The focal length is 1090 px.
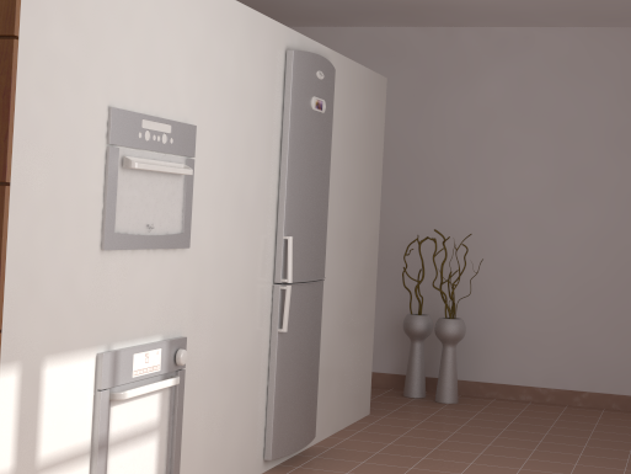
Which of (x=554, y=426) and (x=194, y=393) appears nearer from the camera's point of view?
(x=194, y=393)

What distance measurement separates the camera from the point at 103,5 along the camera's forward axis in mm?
3425

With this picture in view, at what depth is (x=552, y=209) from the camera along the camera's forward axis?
23.5 feet

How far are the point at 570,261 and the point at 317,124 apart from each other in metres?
2.68

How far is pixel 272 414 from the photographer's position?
193 inches

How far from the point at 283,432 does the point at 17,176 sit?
2302mm

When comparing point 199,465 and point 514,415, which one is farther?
point 514,415

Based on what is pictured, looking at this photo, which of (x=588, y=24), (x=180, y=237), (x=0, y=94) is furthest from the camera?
(x=588, y=24)

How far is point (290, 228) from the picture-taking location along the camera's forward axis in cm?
494

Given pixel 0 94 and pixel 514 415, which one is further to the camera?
pixel 514 415

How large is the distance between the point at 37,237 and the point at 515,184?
462 cm

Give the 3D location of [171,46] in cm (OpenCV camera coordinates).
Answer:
(-51, -67, 386)

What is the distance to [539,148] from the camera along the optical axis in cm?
719

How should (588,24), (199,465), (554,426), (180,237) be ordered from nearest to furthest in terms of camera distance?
(180,237), (199,465), (554,426), (588,24)

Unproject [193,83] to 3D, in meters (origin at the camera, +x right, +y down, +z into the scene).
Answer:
(-0.45, -0.57, 4.04)

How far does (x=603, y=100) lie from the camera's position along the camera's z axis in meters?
7.05

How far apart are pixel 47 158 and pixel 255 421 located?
1.98m

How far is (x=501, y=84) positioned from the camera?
7.28 metres

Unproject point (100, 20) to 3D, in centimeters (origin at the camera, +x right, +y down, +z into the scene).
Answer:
(-67, -67, 341)

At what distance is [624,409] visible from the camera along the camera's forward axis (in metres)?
7.01

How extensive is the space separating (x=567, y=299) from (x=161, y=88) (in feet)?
13.4

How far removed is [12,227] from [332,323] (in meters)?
2.89

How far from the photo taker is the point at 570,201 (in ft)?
23.4
